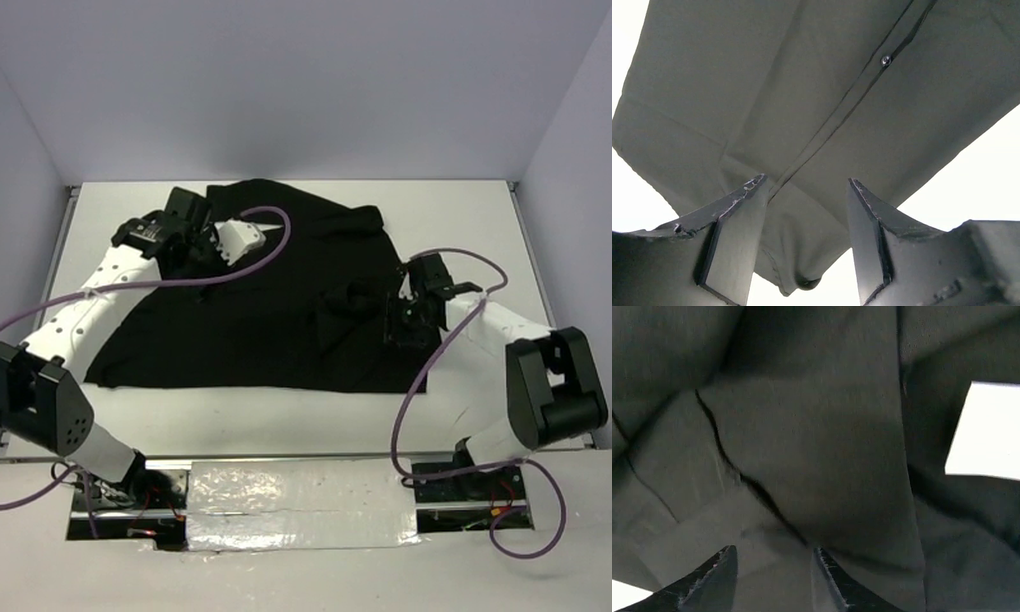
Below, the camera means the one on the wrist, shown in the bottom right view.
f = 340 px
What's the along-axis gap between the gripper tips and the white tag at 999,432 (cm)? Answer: Around 0.8 cm to go.
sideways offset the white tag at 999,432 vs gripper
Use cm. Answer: Roughly 7.4 cm right for the white tag at 999,432.
